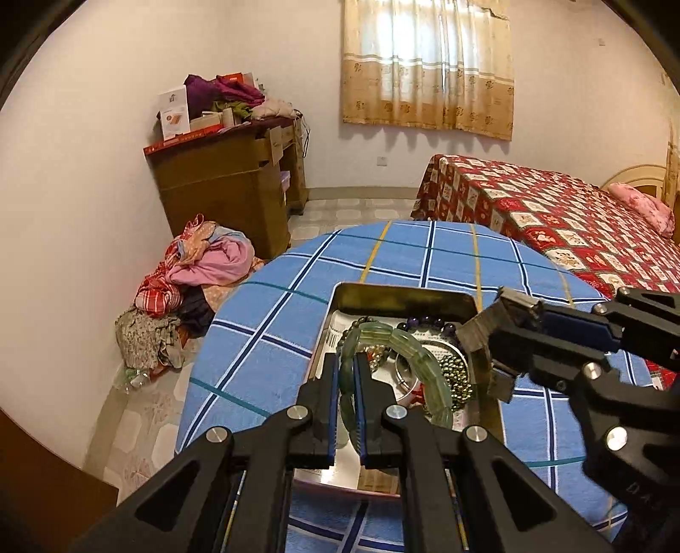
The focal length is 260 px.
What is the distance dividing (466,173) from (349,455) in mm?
1033

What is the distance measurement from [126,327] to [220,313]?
0.856 metres

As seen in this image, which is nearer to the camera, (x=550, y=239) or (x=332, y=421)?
(x=332, y=421)

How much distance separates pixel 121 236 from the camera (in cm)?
79.4

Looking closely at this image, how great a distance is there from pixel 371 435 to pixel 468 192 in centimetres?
98.6

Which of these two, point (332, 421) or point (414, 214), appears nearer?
point (332, 421)

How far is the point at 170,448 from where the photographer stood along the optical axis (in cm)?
65.1

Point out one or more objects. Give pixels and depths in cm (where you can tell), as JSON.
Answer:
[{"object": "tin", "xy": [425, 294], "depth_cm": 26.3}, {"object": "green bracelet", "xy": [408, 345]}]

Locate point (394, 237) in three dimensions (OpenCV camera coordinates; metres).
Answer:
(0.085, -0.092, 0.421)

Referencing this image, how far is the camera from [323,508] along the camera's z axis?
0.137 m

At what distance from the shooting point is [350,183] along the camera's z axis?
2.175 metres

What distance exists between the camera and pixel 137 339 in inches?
30.55

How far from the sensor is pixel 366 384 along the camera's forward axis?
0.308 ft

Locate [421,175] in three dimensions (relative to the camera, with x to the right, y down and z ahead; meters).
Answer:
(0.694, -1.044, 2.078)

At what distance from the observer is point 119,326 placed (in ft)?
2.487

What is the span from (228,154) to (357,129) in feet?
4.320

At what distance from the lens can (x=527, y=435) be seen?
0.166m

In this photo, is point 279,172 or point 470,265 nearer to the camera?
point 470,265
